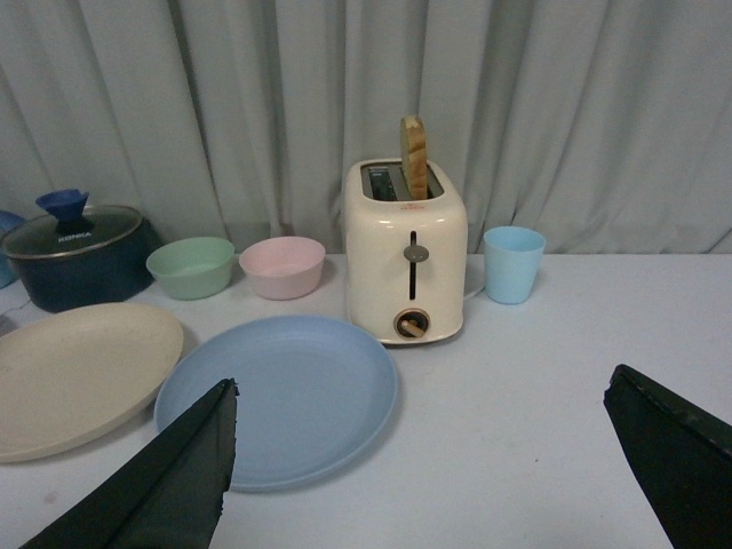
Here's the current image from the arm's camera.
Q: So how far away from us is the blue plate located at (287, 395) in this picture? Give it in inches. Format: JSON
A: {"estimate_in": 17.8}
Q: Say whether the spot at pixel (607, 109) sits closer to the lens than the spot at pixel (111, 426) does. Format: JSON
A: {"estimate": false}
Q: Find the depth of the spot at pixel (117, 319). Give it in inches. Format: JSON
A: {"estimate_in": 22.0}
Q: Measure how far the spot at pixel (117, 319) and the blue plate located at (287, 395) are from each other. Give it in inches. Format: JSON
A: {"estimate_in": 10.3}
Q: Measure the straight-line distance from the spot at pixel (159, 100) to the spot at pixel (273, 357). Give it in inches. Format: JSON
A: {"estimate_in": 14.2}
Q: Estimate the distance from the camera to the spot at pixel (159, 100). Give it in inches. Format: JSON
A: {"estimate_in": 22.6}
